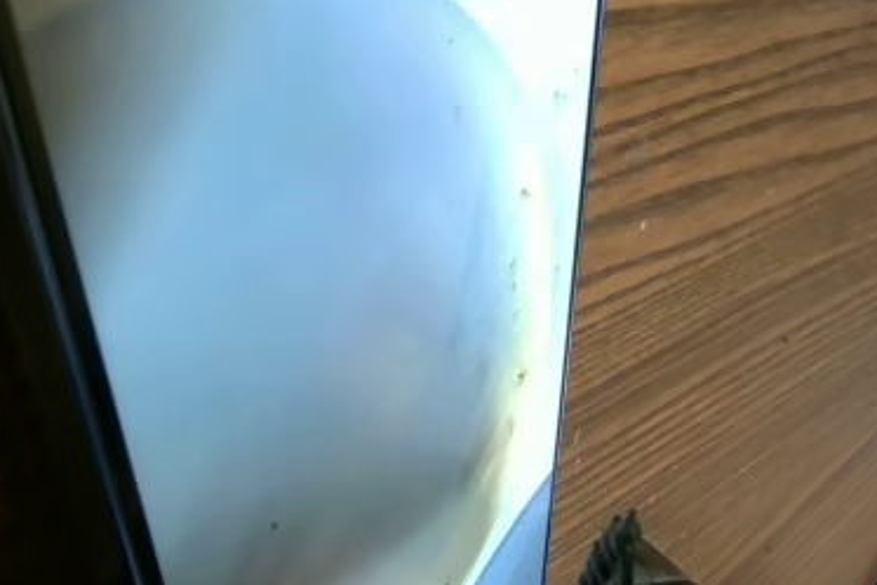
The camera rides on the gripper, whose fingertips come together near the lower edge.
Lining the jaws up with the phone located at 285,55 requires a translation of 0.6 centimeters left and 6.2 centimeters up.
